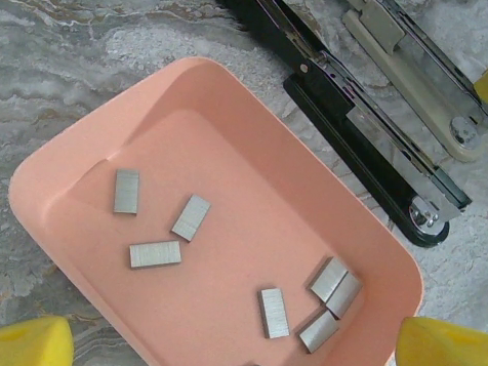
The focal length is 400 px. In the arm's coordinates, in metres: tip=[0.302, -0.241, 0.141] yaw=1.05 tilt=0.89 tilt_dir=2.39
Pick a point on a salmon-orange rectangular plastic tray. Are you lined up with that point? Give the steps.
Salmon-orange rectangular plastic tray: at (30, 199)
Spot straight below the gripper: (170, 353)
Gap right in the picture ≈ -0.073 m
Gap up in the picture ≈ 0.067 m
Picture right, in the arm's axes = (cos(yaw), sin(yaw)) = (cos(1.05), sin(1.05)) = (0.498, 0.867)
Picture up, in the arm's axes = (-sin(yaw), cos(yaw)) = (-0.867, 0.498)
Move = gap right × picture right + gap up × picture up = -0.073 × (0.498, 0.867) + 0.067 × (-0.867, 0.498) = (-0.094, -0.030) m
Target = tip + move = (0.302, -0.241) + (-0.094, -0.030) = (0.208, -0.271) m
Length of the move = √((-0.094)² + (-0.030)²) = 0.099 m
Lined up (within 0.02 m)? 0.099 ≥ 0.02, so no
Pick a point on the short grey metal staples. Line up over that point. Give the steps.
Short grey metal staples: at (154, 252)
Spot straight below the gripper: (170, 353)
Gap right in the picture ≈ -0.011 m
Gap up in the picture ≈ 0.050 m
Picture right, in the arm's axes = (cos(yaw), sin(yaw)) = (cos(1.05), sin(1.05)) = (0.498, 0.867)
Picture up, in the arm's axes = (-sin(yaw), cos(yaw)) = (-0.867, 0.498)
Move = gap right × picture right + gap up × picture up = -0.011 × (0.498, 0.867) + 0.050 × (-0.867, 0.498) = (-0.049, 0.015) m
Target = tip + move = (0.302, -0.241) + (-0.049, 0.015) = (0.253, -0.226) m
Length of the move = √((-0.049)² + 0.015²) = 0.051 m
Lined up before the move (within 0.02 m)? 0.051 ≥ 0.02, so no
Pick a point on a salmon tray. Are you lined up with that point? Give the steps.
Salmon tray: at (49, 219)
Spot straight below the gripper: (170, 353)
Gap right in the picture ≈ -0.066 m
Gap up in the picture ≈ 0.063 m
Picture right, in the arm's axes = (cos(yaw), sin(yaw)) = (cos(1.05), sin(1.05)) = (0.498, 0.867)
Picture up, in the arm's axes = (-sin(yaw), cos(yaw)) = (-0.867, 0.498)
Move = gap right × picture right + gap up × picture up = -0.066 × (0.498, 0.867) + 0.063 × (-0.867, 0.498) = (-0.087, -0.026) m
Target = tip + move = (0.302, -0.241) + (-0.087, -0.026) = (0.215, -0.267) m
Length of the move = √((-0.087)² + (-0.026)²) = 0.091 m
Lined up (within 0.02 m)? 0.091 ≥ 0.02, so no
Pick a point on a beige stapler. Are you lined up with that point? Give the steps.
Beige stapler: at (408, 55)
Spot straight below the gripper: (170, 353)
Gap right in the picture ≈ 0.169 m
Gap up in the picture ≈ 0.212 m
Picture right, in the arm's axes = (cos(yaw), sin(yaw)) = (cos(1.05), sin(1.05)) = (0.498, 0.867)
Picture up, in the arm's axes = (-sin(yaw), cos(yaw)) = (-0.867, 0.498)
Move = gap right × picture right + gap up × picture up = 0.169 × (0.498, 0.867) + 0.212 × (-0.867, 0.498) = (-0.100, 0.252) m
Target = tip + move = (0.302, -0.241) + (-0.100, 0.252) = (0.202, 0.011) m
Length of the move = √((-0.100)² + 0.252²) = 0.271 m
Lined up (within 0.02 m)? 0.271 ≥ 0.02, so no
